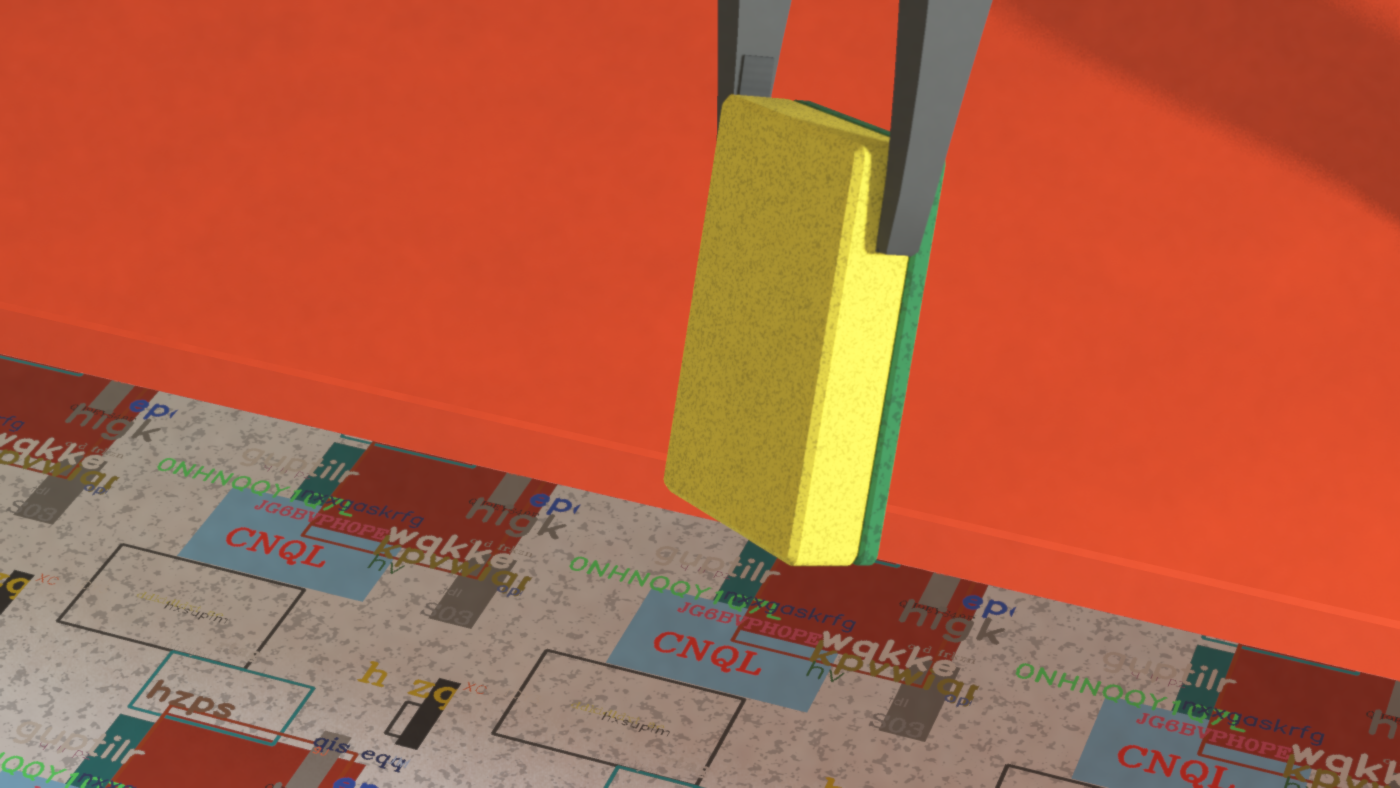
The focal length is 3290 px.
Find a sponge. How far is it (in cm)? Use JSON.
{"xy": [796, 336], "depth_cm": 86.1}
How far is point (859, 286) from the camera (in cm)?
84.8
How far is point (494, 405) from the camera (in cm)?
129.0
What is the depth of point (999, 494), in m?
1.245
